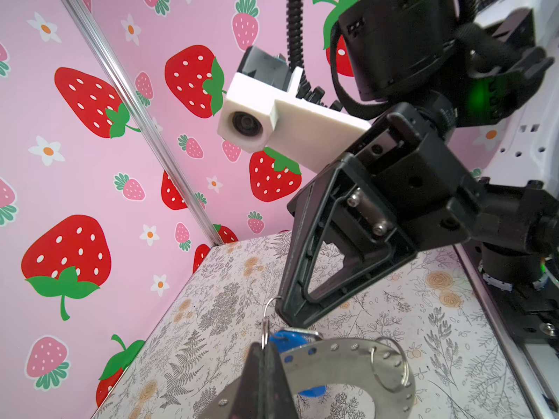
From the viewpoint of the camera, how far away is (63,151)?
1.786ft

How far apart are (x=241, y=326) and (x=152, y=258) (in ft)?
1.220

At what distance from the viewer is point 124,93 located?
708 millimetres

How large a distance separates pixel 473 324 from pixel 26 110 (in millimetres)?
928

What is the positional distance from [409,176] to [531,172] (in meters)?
0.284

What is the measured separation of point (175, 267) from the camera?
2.471 ft

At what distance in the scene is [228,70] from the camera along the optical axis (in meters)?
0.620

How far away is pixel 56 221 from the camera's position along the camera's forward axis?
1.649ft

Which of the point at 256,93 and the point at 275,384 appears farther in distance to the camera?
the point at 256,93

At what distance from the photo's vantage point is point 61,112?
0.557m

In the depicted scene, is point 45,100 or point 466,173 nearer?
point 466,173

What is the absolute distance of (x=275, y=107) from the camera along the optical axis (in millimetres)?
138

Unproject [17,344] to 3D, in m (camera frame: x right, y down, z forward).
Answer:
(-0.505, 0.242, 0.405)

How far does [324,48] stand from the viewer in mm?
550

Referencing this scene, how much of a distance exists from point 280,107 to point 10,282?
0.625m

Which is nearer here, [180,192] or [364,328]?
[364,328]

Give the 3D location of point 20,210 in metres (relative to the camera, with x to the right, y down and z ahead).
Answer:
(-0.544, 0.001, 0.454)
